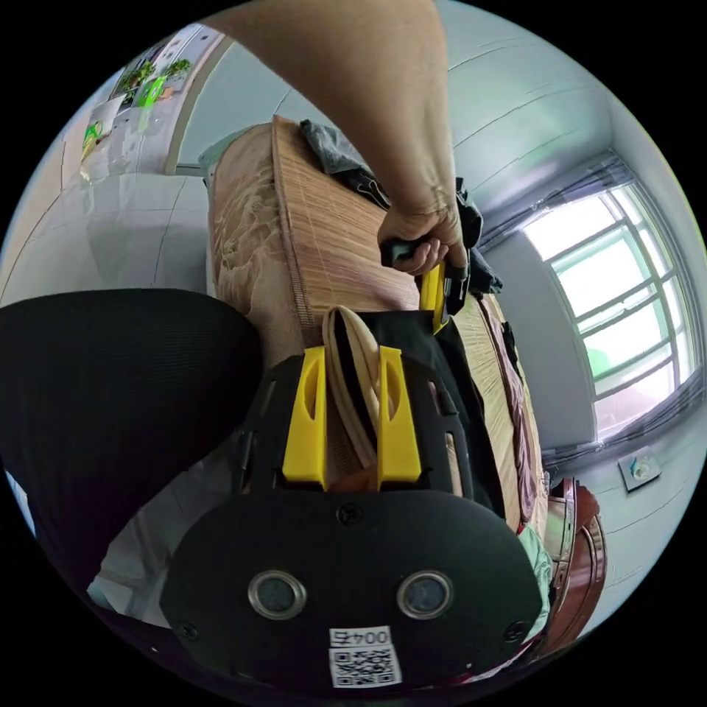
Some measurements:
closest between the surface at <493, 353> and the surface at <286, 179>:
The surface at <286, 179>
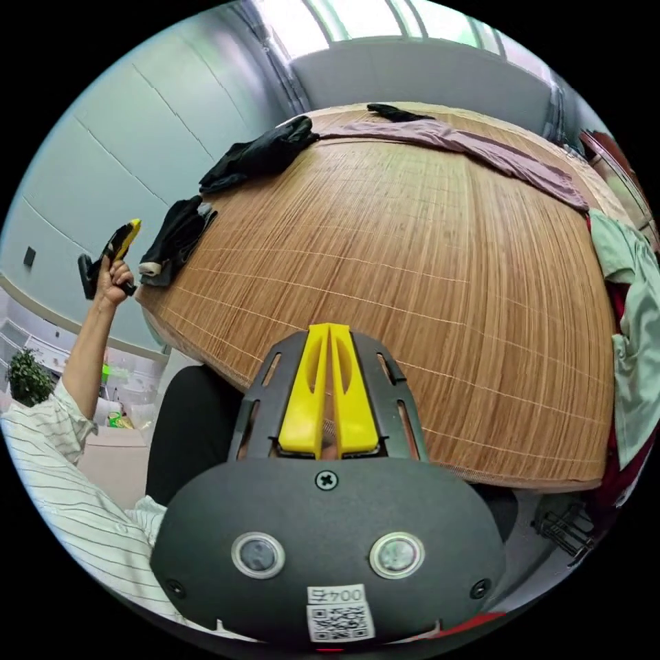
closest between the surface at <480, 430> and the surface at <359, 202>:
The surface at <480, 430>
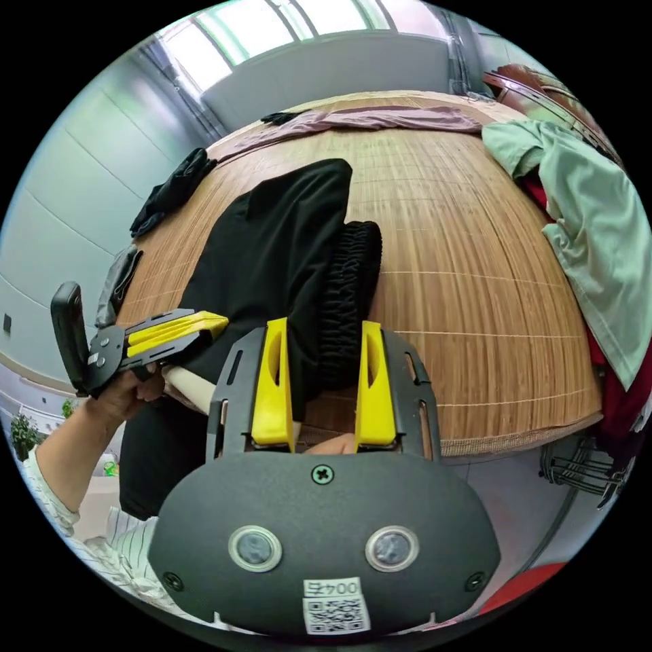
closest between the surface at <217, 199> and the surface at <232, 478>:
The surface at <232, 478>
